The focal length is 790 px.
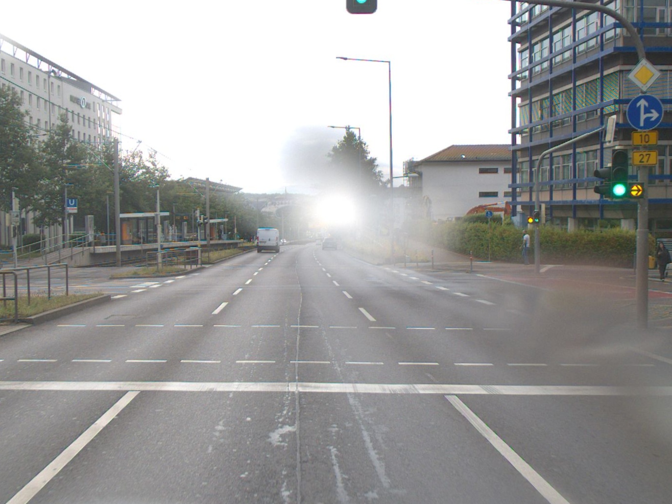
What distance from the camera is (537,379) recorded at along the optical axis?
8980 mm

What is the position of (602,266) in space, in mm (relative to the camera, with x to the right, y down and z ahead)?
(12399, 647, 37285)

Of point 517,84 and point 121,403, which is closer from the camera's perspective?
point 121,403

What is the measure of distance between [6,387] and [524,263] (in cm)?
3545

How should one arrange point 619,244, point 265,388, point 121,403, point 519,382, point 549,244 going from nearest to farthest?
point 121,403, point 265,388, point 519,382, point 619,244, point 549,244

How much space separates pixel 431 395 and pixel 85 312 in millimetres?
10513

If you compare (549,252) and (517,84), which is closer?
(549,252)

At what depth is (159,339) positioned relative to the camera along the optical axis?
12120 mm

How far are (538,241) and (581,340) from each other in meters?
30.8

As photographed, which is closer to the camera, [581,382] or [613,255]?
[581,382]

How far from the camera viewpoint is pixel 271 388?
8.22 meters

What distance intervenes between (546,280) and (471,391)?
2333cm

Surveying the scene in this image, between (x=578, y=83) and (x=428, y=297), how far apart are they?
30611mm

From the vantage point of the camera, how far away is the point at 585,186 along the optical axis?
157ft

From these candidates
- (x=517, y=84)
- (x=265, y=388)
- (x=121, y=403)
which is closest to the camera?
(x=121, y=403)

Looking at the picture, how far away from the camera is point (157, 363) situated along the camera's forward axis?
385 inches

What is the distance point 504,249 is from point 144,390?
39.9 meters

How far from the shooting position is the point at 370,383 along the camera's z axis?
858 cm

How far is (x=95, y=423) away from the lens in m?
6.49

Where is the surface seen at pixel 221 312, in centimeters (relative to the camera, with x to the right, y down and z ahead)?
(-240, 121, 1647)

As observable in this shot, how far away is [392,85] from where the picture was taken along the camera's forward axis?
46.4 m

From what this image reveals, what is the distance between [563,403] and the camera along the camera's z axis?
25.2ft

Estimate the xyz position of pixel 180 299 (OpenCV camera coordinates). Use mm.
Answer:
(-3963, 1137, 19995)
